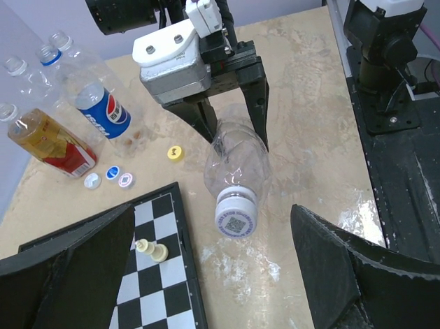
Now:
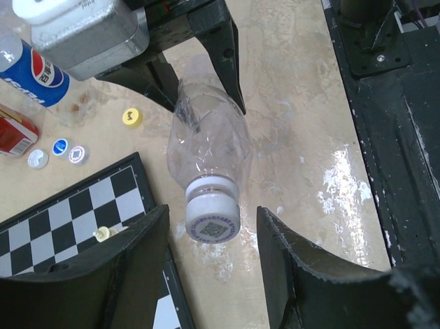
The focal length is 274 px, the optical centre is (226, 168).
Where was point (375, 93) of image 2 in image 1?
[389, 149]
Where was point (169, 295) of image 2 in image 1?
[191, 310]
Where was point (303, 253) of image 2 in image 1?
on the gripper
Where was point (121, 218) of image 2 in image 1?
[156, 237]
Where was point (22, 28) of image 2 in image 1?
[103, 79]
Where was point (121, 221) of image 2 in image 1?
[156, 239]
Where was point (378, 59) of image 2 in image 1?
[391, 120]
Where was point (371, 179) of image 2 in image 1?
[383, 223]
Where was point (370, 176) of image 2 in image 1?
[382, 220]
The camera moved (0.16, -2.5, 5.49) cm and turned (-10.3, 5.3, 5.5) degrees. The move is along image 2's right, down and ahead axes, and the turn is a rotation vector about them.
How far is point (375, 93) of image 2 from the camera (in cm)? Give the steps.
Match in image 1: (389, 149)
Lens distortion: small
Without the rotation = (389, 149) rotated by (10.3, -5.3, -5.5) degrees = (356, 86)
Shift in x = 356 − 375 = -19 px
Pixels from centre = 356 − 226 = 130 px
Depth = (focal length × move right − pixels from centre × move ahead) / shift = (274 × 0.16 − 130 × 5.49) / (-19) = (43.84 − 713.7) / (-19) = -669.86 / (-19) = 35.3 cm
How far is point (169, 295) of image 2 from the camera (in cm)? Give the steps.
Match in image 1: (191, 310)
Lens distortion: small
Without the rotation = (191, 310) rotated by (10.3, -5.3, -5.5) degrees = (179, 257)
Shift in y = 257 − 295 = -38 px
Pixels from centre = 257 − 168 = 89 px
Depth = (focal length × move down − pixels from centre × move ahead) / shift = (274 × (-2.5) − 89 × 5.49) / (-38) = (-685 − 488.61) / (-38) = -1173.61 / (-38) = 30.9 cm
